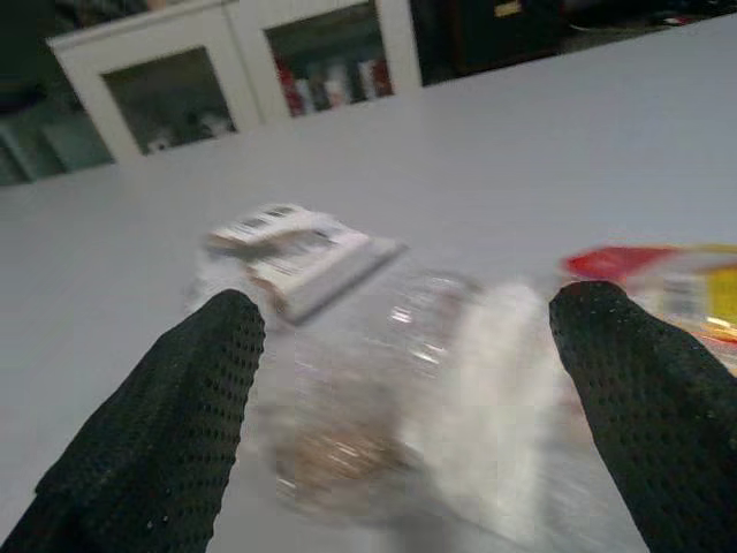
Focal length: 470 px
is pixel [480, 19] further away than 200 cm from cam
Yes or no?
No
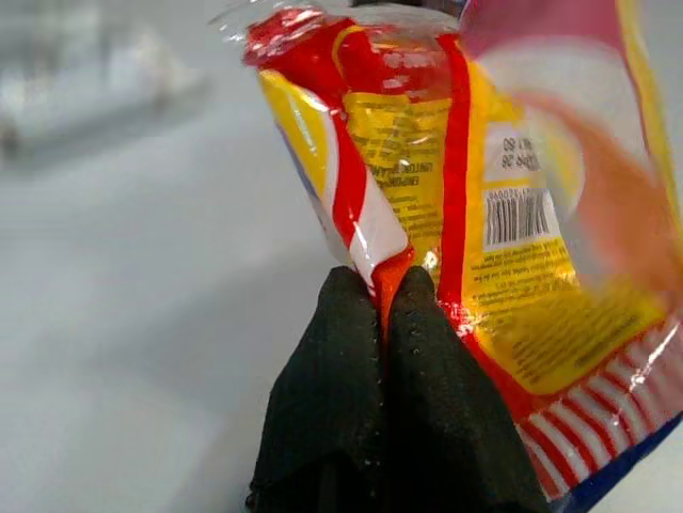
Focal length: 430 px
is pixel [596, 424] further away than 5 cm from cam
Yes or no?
Yes
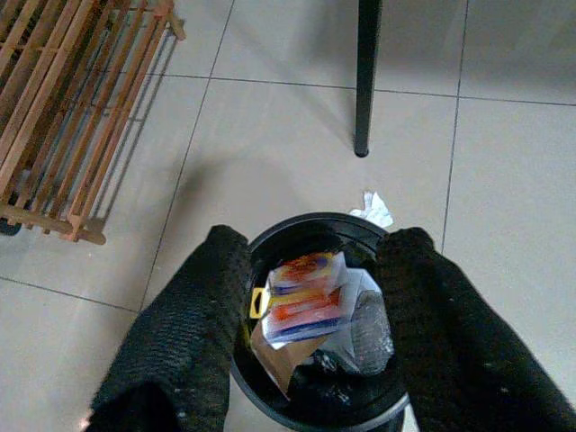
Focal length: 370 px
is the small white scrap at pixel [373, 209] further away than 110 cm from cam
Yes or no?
No
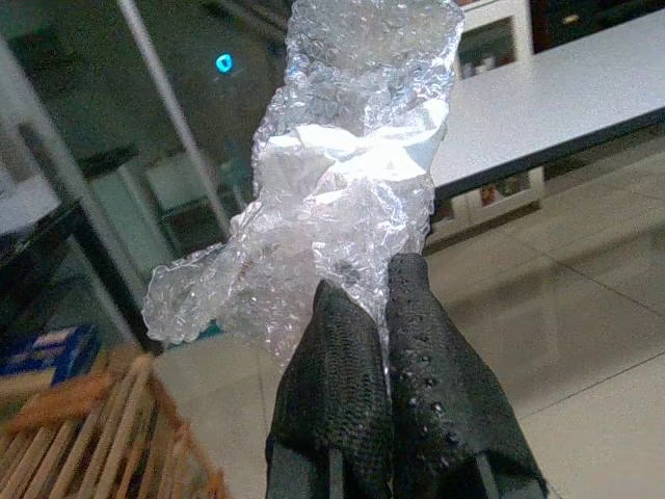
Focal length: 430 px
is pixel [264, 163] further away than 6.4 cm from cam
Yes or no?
Yes
